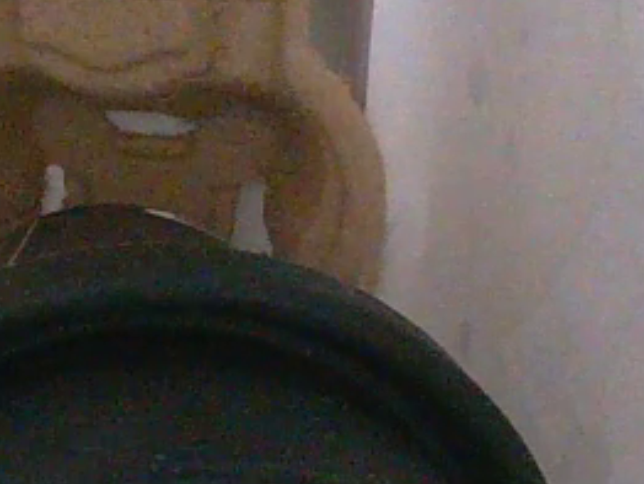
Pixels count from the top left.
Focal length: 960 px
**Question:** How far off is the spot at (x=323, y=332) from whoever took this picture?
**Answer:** around 3.4 in

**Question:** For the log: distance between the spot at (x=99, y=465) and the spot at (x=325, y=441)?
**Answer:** around 0.8 in

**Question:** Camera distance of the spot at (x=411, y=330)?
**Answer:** around 3.6 in

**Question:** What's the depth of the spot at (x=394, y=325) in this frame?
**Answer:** around 3.5 in

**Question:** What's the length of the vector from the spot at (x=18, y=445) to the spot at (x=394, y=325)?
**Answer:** around 1.4 in

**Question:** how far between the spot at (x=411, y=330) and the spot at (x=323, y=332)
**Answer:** around 0.4 in

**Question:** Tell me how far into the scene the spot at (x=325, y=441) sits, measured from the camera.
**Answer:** around 3.1 in

